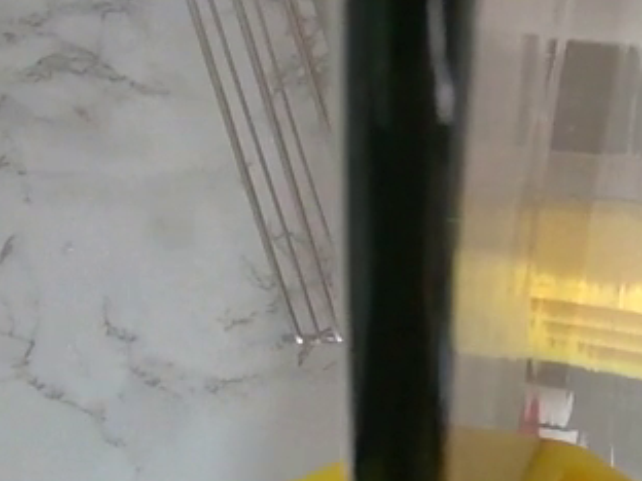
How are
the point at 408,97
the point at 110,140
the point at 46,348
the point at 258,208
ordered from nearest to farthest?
the point at 408,97 → the point at 46,348 → the point at 110,140 → the point at 258,208

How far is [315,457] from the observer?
14.91 inches

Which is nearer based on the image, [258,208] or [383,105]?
[383,105]

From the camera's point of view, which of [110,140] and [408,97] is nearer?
[408,97]

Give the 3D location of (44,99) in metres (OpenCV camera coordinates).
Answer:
(-0.100, -0.052, 0.313)

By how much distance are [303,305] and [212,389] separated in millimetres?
71

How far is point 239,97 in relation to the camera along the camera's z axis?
0.393 m

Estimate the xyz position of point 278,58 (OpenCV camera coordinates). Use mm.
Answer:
(-21, -94, 422)

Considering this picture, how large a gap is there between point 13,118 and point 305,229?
152 millimetres

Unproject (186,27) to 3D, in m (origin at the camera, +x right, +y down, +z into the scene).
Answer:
(-0.060, -0.097, 0.377)

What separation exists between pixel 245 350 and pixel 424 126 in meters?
0.325

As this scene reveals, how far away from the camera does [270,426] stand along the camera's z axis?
0.362 meters

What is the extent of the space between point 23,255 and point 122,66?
0.094m

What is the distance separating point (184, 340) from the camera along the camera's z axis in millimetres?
337

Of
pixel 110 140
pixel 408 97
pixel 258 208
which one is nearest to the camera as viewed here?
pixel 408 97

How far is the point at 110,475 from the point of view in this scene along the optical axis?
0.299 m

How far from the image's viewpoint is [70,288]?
304 millimetres

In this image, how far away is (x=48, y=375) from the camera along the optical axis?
29.0 centimetres

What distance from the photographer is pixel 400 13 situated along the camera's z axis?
1.64 inches

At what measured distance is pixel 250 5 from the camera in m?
0.414

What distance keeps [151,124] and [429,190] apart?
0.318 metres

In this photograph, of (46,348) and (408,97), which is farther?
(46,348)

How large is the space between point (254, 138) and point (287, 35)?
0.233ft
